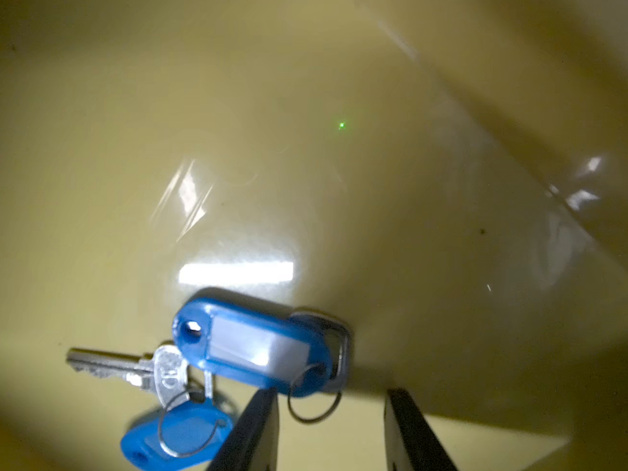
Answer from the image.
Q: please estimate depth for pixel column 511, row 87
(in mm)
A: 66 mm
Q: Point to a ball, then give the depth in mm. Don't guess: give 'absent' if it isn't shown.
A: absent
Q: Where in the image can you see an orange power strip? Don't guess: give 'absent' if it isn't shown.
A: absent
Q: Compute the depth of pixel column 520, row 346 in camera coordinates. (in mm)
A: 84 mm
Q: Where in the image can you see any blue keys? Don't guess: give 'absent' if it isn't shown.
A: column 252, row 346
